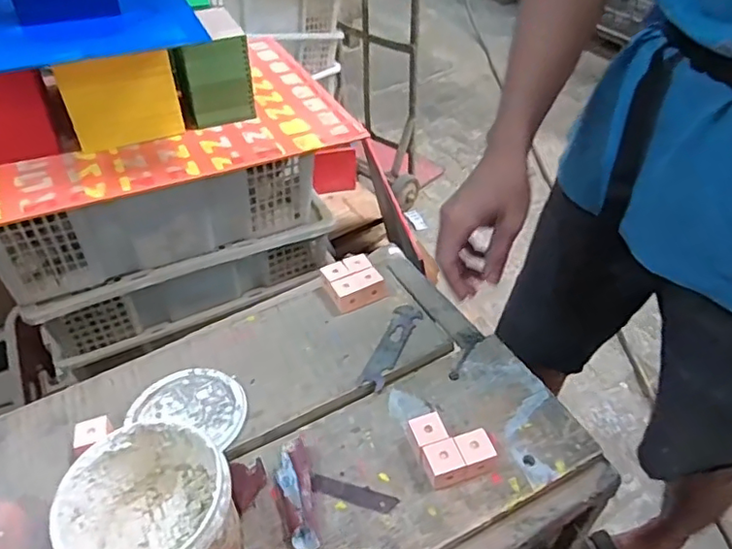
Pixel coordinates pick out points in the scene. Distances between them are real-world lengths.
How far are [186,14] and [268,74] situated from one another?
10.60 inches

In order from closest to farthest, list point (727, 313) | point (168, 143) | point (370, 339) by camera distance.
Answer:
point (727, 313)
point (370, 339)
point (168, 143)

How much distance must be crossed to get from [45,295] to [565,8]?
0.75 metres

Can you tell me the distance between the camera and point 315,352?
2.220 ft

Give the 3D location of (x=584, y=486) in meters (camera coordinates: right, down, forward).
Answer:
(0.217, 0.210, 0.563)

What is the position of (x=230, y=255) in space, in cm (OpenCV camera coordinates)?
(-20.8, -2.9, 87.4)

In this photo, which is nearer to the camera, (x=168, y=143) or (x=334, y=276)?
(x=334, y=276)

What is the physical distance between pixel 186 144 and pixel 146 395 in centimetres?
36.8

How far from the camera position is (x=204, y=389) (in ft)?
2.10

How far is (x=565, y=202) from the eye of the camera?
0.69 m

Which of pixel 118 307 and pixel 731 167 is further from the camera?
pixel 118 307

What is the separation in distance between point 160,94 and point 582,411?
1128mm

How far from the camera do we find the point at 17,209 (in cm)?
68.9

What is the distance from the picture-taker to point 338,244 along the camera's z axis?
134.7 centimetres

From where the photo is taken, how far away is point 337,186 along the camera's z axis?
1374 millimetres

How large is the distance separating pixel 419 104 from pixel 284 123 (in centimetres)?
191.0

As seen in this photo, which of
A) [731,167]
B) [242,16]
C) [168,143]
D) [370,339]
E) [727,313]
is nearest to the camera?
[731,167]

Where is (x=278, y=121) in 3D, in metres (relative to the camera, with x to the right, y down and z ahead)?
(-0.134, -0.233, 0.868)

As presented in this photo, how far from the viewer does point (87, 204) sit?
2.340 ft

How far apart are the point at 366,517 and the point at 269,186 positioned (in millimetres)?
523

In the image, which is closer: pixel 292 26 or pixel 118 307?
pixel 118 307

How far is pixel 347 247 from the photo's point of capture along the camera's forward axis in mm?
1365

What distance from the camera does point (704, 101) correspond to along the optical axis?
0.50 meters
